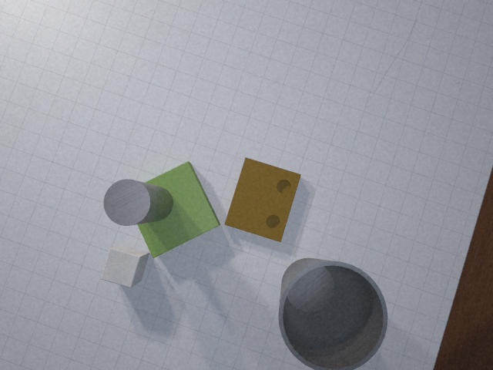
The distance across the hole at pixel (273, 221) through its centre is 0.013 m.
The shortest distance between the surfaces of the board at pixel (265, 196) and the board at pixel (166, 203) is 0.004 m.
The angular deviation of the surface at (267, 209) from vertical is 90 degrees.
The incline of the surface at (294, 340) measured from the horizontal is 82 degrees.
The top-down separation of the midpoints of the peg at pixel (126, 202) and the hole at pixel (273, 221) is 0.109 m.
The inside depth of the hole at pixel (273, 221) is 0.005 m.
